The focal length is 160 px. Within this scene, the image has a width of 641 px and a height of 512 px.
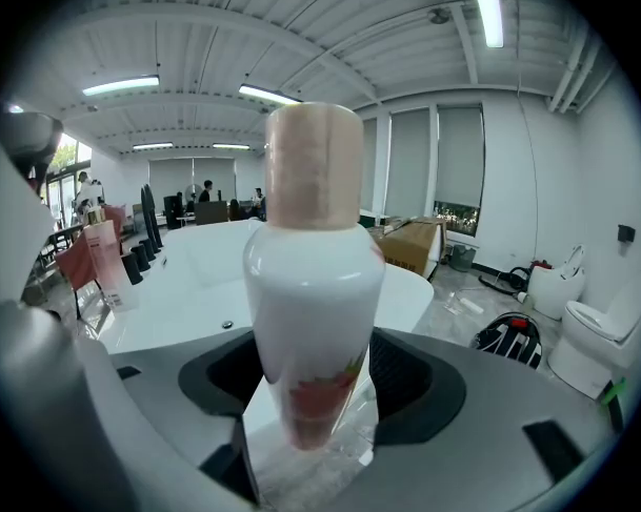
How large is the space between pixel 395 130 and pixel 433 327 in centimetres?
322.0

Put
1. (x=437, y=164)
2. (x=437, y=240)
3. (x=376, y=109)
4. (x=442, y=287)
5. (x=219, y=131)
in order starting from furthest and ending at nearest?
(x=219, y=131) → (x=376, y=109) → (x=437, y=164) → (x=442, y=287) → (x=437, y=240)

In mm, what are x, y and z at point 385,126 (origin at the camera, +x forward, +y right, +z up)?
(2385, 1241, 2449)

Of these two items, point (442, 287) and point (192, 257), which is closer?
point (192, 257)

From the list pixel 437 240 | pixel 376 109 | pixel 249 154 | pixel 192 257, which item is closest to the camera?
pixel 192 257

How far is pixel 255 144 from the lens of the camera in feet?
14.991

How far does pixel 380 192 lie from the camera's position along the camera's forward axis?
2840 millimetres

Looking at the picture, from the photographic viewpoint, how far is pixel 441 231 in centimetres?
118.1

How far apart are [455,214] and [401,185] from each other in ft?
3.464

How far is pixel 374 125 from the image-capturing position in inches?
100.55

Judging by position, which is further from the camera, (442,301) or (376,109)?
(376,109)

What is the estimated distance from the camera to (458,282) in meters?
1.501

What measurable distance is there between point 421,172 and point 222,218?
3.322m

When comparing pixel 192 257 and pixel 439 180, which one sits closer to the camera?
pixel 192 257

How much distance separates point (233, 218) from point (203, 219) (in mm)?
1838

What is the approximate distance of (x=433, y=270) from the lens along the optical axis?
4.218ft

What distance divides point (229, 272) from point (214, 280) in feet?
0.479

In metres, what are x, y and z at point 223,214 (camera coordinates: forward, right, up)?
(2.175, -1.484, 0.626)

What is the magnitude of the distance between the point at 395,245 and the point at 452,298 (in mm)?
757

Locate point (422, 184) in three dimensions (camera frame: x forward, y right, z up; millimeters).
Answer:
(2293, 1735, 1210)

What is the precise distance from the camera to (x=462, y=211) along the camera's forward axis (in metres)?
1.946

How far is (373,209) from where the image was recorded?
3041 mm

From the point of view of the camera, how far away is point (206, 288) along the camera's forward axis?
1.091 meters
